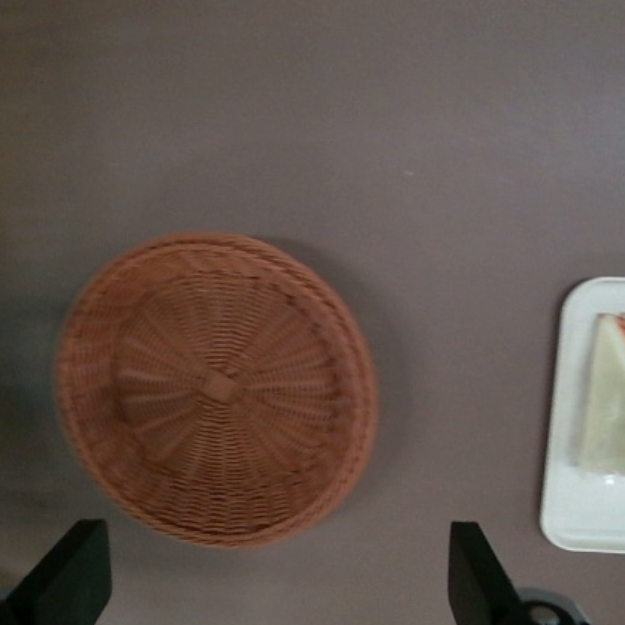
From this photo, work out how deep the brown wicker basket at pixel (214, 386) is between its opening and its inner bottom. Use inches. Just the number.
1.9
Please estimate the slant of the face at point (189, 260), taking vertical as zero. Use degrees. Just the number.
33
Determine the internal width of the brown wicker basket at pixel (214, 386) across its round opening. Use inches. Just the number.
10.7
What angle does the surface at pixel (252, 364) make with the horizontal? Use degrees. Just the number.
3
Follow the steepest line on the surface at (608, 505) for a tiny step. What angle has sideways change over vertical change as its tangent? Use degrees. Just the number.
90
